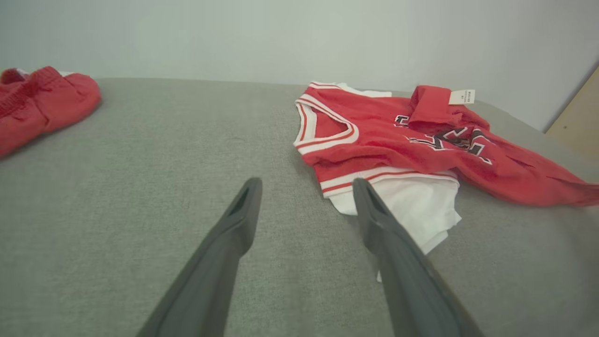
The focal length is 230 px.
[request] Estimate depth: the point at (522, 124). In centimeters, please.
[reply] 46.2
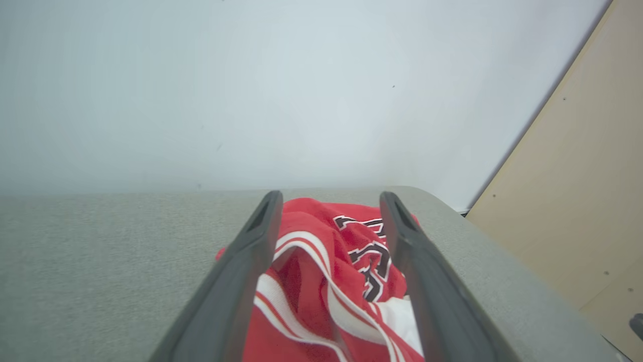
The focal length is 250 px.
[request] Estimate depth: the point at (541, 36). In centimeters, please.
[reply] 81.6
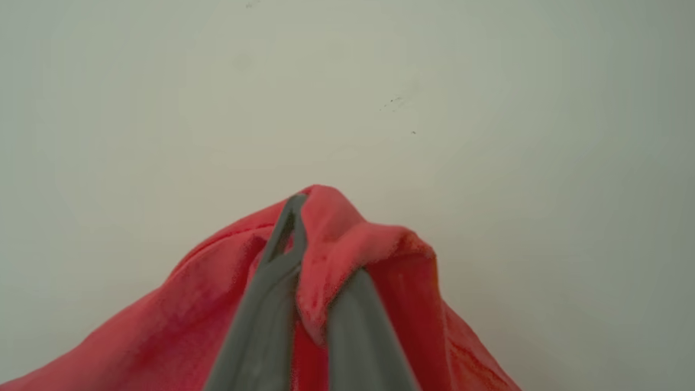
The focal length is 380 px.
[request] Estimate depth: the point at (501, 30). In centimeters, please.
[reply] 29.0
